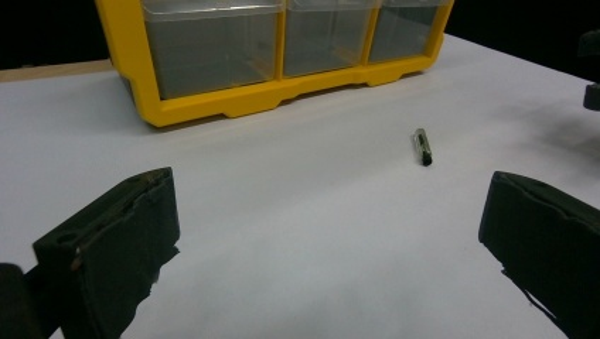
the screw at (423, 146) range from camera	0.282 m
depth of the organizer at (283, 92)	0.318 m
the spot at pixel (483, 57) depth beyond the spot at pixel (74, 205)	0.333 m
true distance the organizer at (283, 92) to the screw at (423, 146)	0.147 m
